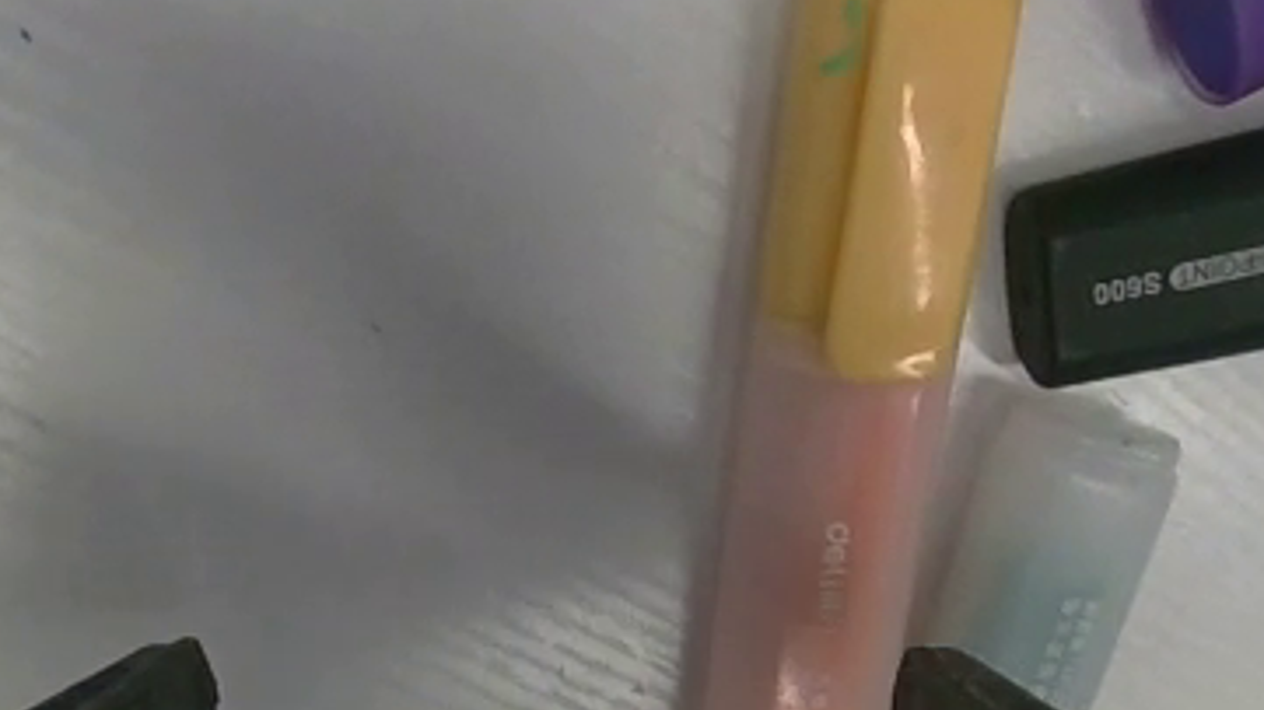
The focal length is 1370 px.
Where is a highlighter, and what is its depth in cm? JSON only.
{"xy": [901, 33], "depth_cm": 13.5}
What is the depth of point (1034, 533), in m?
0.165
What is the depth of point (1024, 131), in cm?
15.6
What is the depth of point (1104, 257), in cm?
15.2
